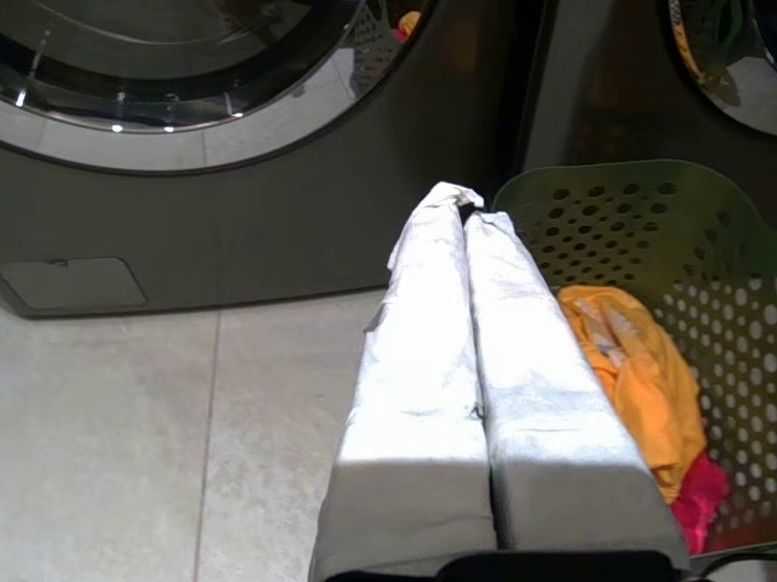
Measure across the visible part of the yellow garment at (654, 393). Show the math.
Actual size ≈ 23.2 cm
Edges: (595, 287), (692, 461)
Size in pixels = √((692 - 595)² + (461 - 287)²) = 199 px
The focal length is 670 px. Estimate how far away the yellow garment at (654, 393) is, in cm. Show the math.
Depth = focal length × actual size / size in pixels = 670 × 23.2 / 199 = 78.1 cm
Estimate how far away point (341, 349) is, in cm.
91.1
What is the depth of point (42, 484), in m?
0.800
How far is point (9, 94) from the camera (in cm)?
59.9
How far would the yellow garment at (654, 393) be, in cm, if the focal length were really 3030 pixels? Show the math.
Depth = focal length × actual size / size in pixels = 3030 × 23.2 / 199 = 353.2 cm
